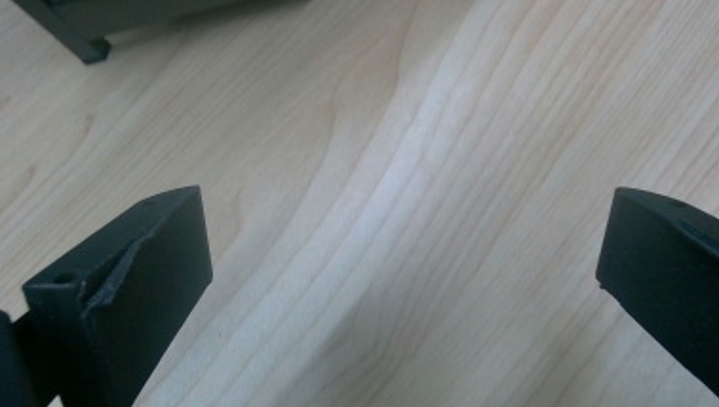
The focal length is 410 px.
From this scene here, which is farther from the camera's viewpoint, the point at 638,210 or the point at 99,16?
the point at 99,16

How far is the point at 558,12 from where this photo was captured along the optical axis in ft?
0.69

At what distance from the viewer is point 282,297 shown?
0.612 feet

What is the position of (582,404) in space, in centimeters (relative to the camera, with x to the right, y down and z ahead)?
(8.8, 7.9, 15.9)

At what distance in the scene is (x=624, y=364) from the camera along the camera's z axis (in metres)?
0.16

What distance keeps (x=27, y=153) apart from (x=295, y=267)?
19.5cm

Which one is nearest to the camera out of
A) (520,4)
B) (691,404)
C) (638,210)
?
(638,210)

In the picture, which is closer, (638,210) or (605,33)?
(638,210)

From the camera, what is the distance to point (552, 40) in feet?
0.67

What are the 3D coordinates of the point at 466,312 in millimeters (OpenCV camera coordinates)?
(45, 46, 174)

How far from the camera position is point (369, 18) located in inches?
9.16

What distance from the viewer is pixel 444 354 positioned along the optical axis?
6.76 inches

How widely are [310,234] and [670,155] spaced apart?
0.535 feet

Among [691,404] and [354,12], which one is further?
[354,12]

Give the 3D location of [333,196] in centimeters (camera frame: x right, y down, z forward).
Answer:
(-1.2, -0.3, 19.6)

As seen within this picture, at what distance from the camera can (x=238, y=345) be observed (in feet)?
0.61

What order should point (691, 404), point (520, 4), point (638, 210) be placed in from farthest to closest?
point (520, 4) > point (691, 404) > point (638, 210)

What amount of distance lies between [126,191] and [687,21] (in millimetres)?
297

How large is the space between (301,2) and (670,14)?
0.20m

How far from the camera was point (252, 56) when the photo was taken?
24.0 cm

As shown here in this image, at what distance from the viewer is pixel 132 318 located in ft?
0.22

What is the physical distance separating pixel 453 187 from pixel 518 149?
3.5 cm

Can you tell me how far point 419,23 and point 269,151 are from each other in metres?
0.11
